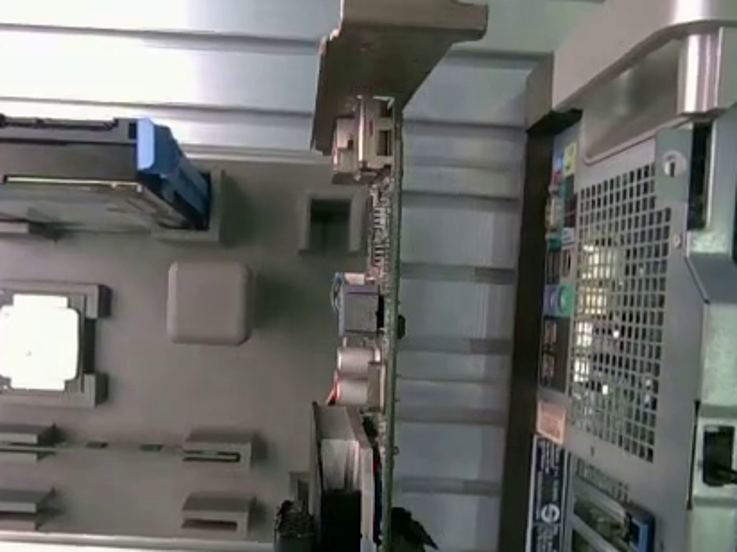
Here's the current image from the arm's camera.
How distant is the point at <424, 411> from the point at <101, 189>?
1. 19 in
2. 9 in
2
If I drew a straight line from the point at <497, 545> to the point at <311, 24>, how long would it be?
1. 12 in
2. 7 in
1
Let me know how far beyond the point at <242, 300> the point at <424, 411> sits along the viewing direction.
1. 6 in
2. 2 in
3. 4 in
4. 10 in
1
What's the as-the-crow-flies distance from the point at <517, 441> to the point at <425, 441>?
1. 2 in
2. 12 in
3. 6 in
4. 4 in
1
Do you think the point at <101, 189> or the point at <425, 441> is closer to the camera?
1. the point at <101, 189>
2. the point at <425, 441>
1
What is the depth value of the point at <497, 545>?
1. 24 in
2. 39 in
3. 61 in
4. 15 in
4
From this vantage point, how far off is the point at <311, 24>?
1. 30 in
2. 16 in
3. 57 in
2
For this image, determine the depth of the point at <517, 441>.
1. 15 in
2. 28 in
1
